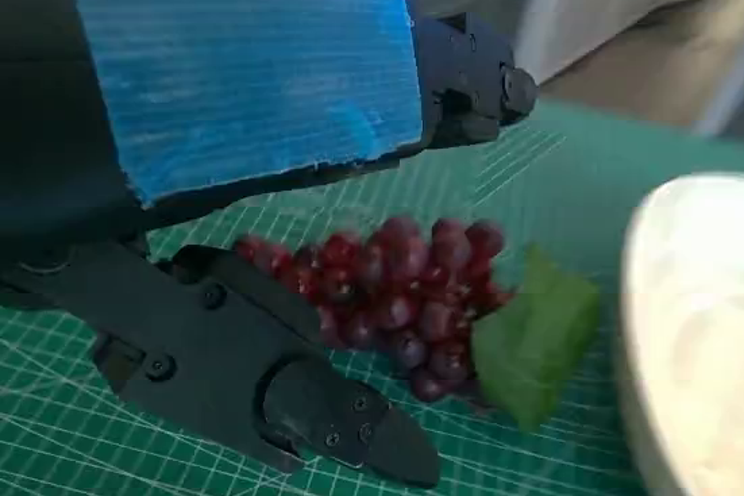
**Question:** What's the z-distance of the green leaf from the camera in centimetres?
**Answer:** 20.6 cm

**Question:** How long is the green leaf in reality in centimetres?
**Answer:** 6.3 cm

